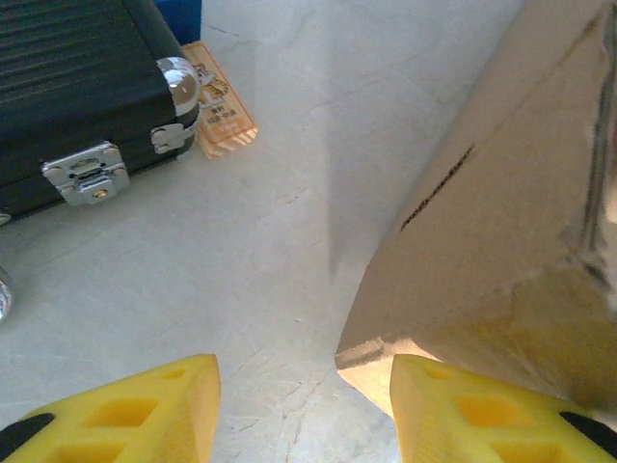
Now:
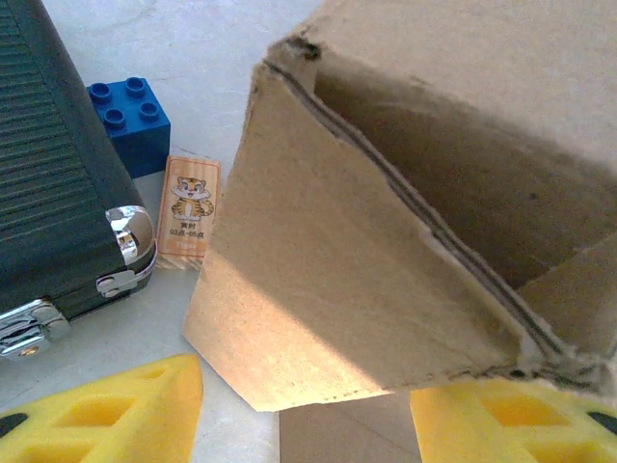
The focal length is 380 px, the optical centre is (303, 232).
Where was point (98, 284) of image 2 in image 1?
[153, 135]
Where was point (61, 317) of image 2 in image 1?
[123, 166]
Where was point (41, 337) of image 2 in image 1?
[110, 180]
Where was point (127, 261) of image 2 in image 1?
[178, 112]
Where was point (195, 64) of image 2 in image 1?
out of view
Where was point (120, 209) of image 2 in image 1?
[170, 60]
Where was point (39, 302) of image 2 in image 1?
[107, 144]
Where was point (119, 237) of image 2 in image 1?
[170, 87]
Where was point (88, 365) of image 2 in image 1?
[145, 218]
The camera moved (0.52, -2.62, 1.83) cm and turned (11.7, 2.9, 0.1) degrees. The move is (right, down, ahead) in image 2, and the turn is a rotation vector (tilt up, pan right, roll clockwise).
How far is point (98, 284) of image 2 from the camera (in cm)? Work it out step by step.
Same point in image 1: (153, 135)
Lens distortion: small
Without the rotation = (153, 135) rotated by (-11.7, -2.9, -0.1) degrees = (135, 214)
Shift in y = 214 - 284 = -70 px
Pixels from centre = 214 - 232 = -18 px
Depth = (focal length * move down - pixels from centre * move ahead) / shift = (380 * (-2.62) - (-18) * 1.83) / (-70) = (-995.6 - (-32.94)) / (-70) = -962.66 / (-70) = 13.8 cm
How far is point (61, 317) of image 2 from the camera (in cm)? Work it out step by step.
Same point in image 1: (123, 166)
Lens distortion: small
Without the rotation = (123, 166) rotated by (-11.7, -2.9, -0.1) degrees = (102, 244)
Shift in y = 244 - 317 = -73 px
Pixels from centre = 244 - 232 = 12 px
Depth = (focal length * move down - pixels from centre * move ahead) / shift = (380 * (-2.62) - 12 * 1.83) / (-73) = (-995.6 - 21.96) / (-73) = -1017.56 / (-73) = 13.9 cm
